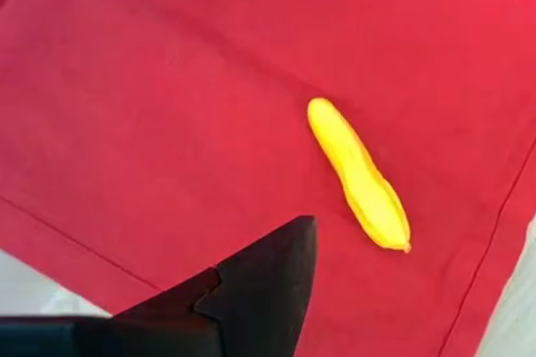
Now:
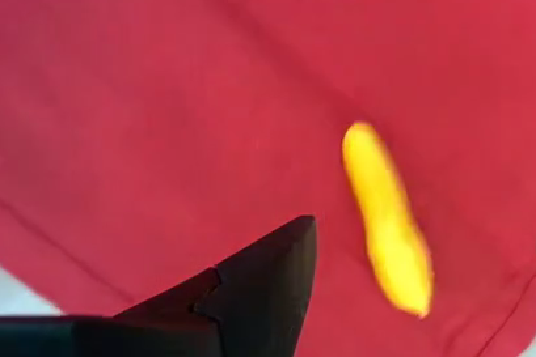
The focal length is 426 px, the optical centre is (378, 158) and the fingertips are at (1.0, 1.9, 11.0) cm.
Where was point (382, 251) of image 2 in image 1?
[358, 198]
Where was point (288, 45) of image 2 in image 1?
[248, 48]
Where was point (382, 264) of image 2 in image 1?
[361, 211]
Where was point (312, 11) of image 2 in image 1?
[262, 19]
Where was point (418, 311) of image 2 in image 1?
[403, 247]
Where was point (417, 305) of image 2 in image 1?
[400, 241]
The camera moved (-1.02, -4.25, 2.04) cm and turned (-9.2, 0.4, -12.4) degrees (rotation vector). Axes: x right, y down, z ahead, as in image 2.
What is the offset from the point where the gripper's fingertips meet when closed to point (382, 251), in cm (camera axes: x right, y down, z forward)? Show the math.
Same point in image 1: (358, 198)
Lens distortion: small
Without the rotation = (358, 198) rotated by (9.2, -0.4, 12.4) degrees = (354, 124)
Disparity in y = 124 − 251 = -127 px
Pixels from centre = 124 − 158 = -34 px
Depth = (focal length × move down − pixels from centre × move ahead) / disparity = (426 × (-4.25) − (-34) × 2.04) / (-127) = (-1810.5 − (-69.36)) / (-127) = -1741.14 / (-127) = 13.7 cm
Right of the camera = (x − centre x) × depth / focal length = (382 − 378) × 13.7 / 426 = 0.1 cm
Down from the camera = (y − centre y) × depth / focal length = (251 − 158) × 13.7 / 426 = 3.0 cm
From the fingertips = (right, down, depth) − fingertips = (0.1, 3.0, 13.7) − (1.0, 1.9, 11.0) = (-0.9, 1.1, 2.7) cm
Between the fingers? no
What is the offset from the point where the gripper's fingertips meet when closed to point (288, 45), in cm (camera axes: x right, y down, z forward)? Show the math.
Same point in image 1: (248, 48)
Lens distortion: small
Without the rotation = (248, 48) rotated by (9.2, -0.4, 12.4) degrees = (273, -57)
Disparity in y = -57 − 45 = -102 px
Pixels from centre = -57 − 158 = -215 px
Depth = (focal length × move down − pixels from centre × move ahead) / disparity = (426 × (-4.25) − (-215) × 2.04) / (-102) = (-1810.5 − (-438.6)) / (-102) = -1371.9 / (-102) = 13.5 cm
Right of the camera = (x − centre x) × depth / focal length = (288 − 378) × 13.5 / 426 = -2.9 cm
Down from the camera = (y − centre y) × depth / focal length = (45 − 158) × 13.5 / 426 = -3.6 cm
From the fingertips = (right, down, depth) − fingertips = (-2.9, -3.6, 13.5) − (1.0, 1.9, 11.0) = (-3.9, -5.5, 2.5) cm
Between the fingers? no
